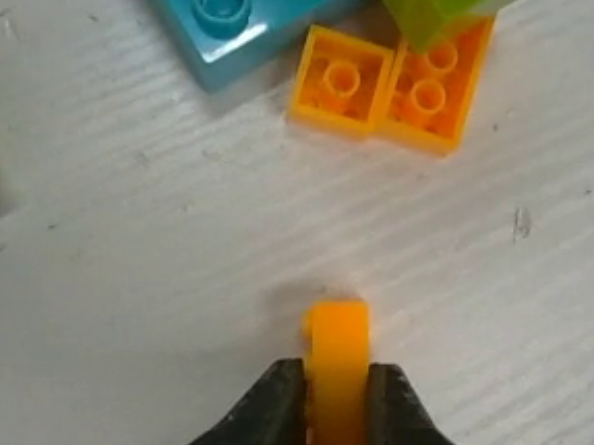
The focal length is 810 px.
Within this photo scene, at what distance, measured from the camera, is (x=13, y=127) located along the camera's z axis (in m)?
0.15

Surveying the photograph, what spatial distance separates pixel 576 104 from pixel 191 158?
0.254 feet

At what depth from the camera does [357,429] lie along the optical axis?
0.14 meters

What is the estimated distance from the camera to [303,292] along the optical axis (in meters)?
0.15

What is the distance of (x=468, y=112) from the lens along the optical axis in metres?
0.16

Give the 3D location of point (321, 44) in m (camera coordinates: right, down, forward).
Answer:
(0.005, -0.032, 0.150)

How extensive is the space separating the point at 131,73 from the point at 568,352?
0.10 m

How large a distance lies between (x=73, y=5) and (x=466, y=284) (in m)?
0.09

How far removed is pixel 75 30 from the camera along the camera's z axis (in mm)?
157

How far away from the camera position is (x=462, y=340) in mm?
156

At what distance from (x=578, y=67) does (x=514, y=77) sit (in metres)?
0.01

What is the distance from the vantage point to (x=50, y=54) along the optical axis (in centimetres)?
15.6

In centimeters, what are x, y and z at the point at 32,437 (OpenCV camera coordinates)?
(-4.8, 3.9, 15.0)

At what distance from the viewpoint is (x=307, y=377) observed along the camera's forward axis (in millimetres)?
143

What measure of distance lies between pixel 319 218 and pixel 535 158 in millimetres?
45

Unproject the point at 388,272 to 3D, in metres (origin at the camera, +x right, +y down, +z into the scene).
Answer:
(0.018, 0.010, 0.157)

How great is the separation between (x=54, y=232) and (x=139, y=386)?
32mm

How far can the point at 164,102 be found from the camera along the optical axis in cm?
15.7
